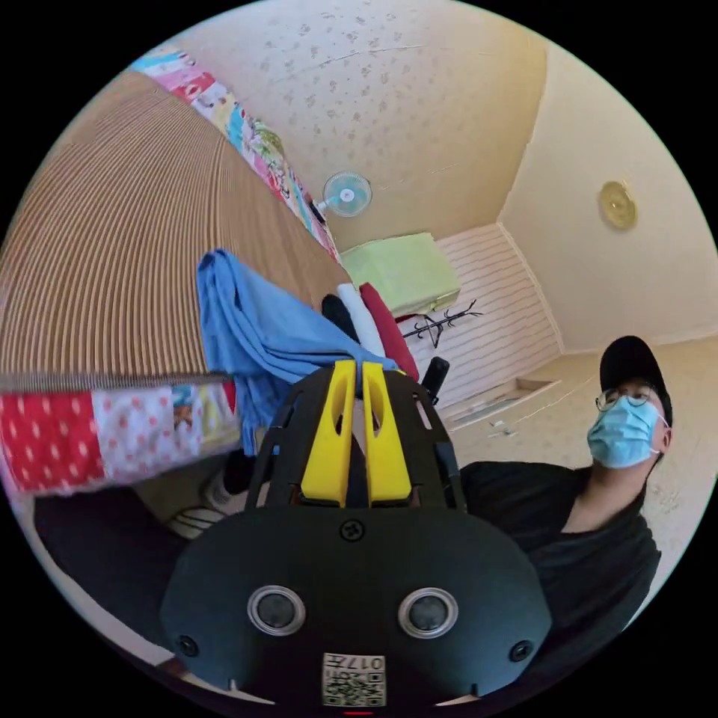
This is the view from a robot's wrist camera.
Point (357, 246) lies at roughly 2.64 m from the camera.
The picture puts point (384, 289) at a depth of 2.58 m.
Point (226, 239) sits 0.34 m from the camera.
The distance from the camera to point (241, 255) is 0.39 m.
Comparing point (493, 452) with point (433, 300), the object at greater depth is point (433, 300).
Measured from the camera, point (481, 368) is 2.82 m away.
